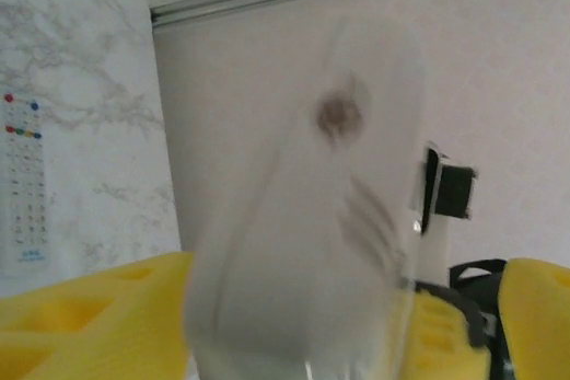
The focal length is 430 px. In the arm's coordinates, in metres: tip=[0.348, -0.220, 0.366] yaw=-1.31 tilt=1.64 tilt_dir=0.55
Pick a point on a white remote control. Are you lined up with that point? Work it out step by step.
White remote control: at (23, 186)
Going straight down, the gripper lands: left of the image
Gap right in the image: about 0.006 m
Gap up in the image: about 0.302 m
Image right, in the arm's axes = (cos(yaw), sin(yaw)) = (cos(-1.31), sin(-1.31)) = (0.258, -0.966)
Image up, in the arm's axes = (-sin(yaw), cos(yaw)) = (0.966, 0.258)
Move = gap right * image right + gap up * image up = 0.006 * (0.258, -0.966) + 0.302 * (0.966, 0.258) = (0.293, 0.072) m
New position = tip + move = (0.348, -0.220) + (0.293, 0.072) = (0.641, -0.148) m
Length of the move = sqrt(0.293^2 + 0.072^2) = 0.302 m
Lined up (within 0.02 m)? 0.302 >= 0.02, so no
